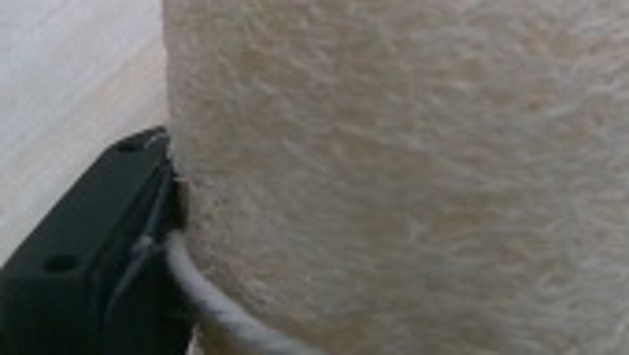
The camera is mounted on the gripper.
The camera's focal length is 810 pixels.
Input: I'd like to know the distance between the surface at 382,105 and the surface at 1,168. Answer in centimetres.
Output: 13.0
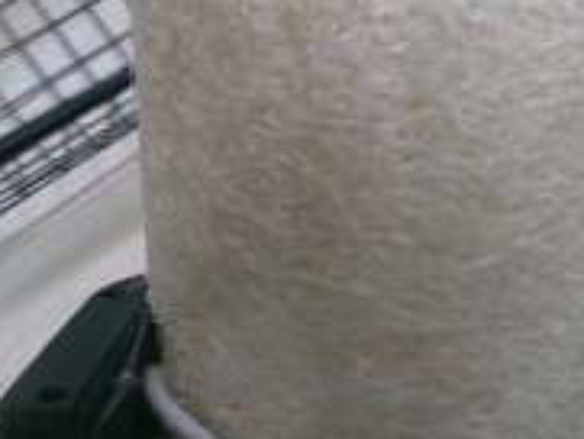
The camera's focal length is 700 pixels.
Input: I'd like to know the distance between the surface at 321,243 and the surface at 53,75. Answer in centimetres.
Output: 18.6
